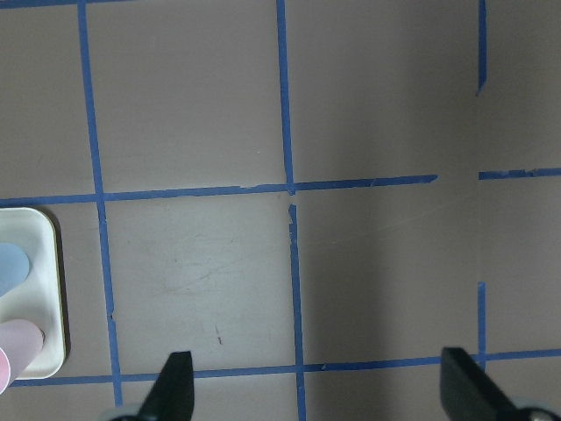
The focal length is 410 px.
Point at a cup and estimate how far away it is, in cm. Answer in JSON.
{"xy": [14, 262], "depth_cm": 48.3}
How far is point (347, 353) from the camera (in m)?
0.535
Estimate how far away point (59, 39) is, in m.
0.489
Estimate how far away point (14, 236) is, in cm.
50.9
